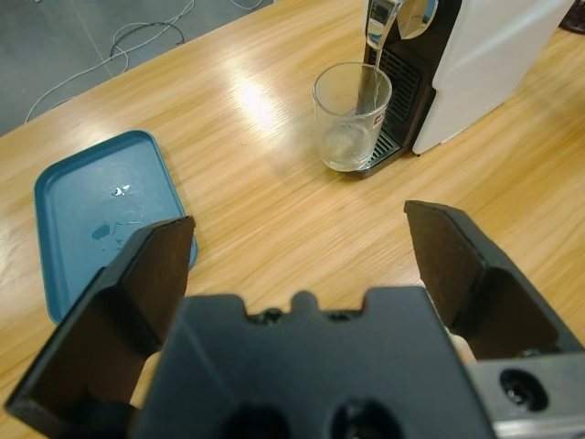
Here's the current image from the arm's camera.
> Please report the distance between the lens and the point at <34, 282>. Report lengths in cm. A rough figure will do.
31 centimeters.
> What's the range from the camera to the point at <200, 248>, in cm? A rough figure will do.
32 centimeters.
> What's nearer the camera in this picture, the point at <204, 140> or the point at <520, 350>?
The point at <520, 350>.
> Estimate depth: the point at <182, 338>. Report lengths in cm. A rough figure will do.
5 centimeters.
